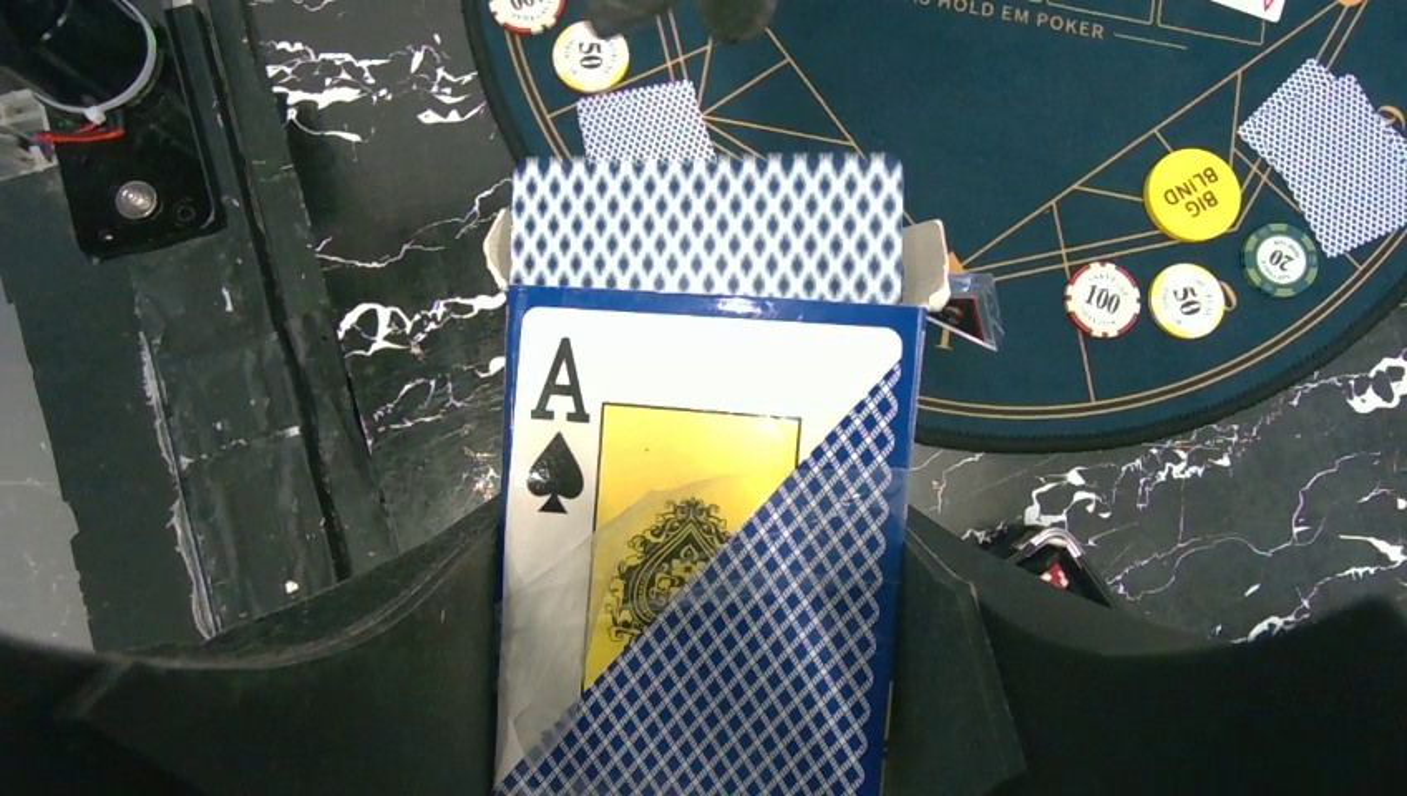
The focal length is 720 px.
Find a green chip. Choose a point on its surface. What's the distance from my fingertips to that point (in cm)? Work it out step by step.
Where the fingertips would meet: pixel (695, 497), depth: about 14.9 cm
Green chip: pixel (1276, 252), depth: about 38.0 cm
Ahead = object depth - fingertip depth = 38.0 - 14.9 = 23.1 cm
Right of the fingertips: about 30.8 cm
Down from the fingertips: about -10.1 cm
Total distance = sqrt(ahead^2 + right^2 + down^2) = sqrt(23.1^2 + 30.8^2 + (-10.1)^2) = 39.8 cm
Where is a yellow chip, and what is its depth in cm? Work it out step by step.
Location: (1193, 186)
Opposite edges: (1144, 195), (1240, 195)
Apparent span = 1240 - 1144 = 96 px
Real span: about 5.1 cm
Depth = focal length * real span / apparent span = 720 * 5.1 / 96 = 38.2 cm
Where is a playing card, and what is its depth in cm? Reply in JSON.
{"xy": [691, 390], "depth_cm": 11.1}
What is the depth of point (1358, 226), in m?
0.384
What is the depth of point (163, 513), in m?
0.354
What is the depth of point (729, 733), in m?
0.107
